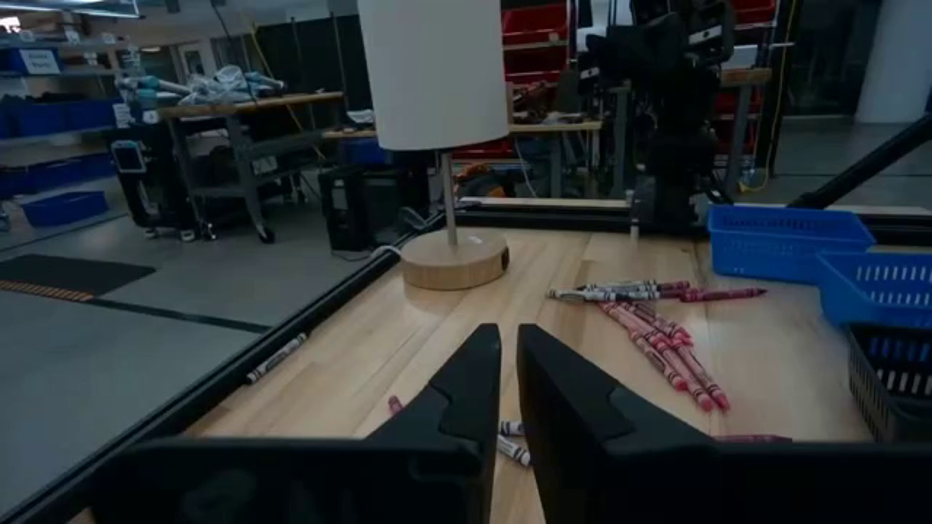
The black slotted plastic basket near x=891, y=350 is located 36.8 centimeters from the end effector's fingertips.
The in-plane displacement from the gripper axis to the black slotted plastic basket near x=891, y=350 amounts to 29.0 centimeters right and 11.4 centimeters down.
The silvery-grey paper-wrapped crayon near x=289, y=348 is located 39.9 centimeters from the end effector's fingertips.
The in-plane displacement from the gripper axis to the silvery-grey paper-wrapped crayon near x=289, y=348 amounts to 18.7 centimeters left and 17.6 centimeters down.
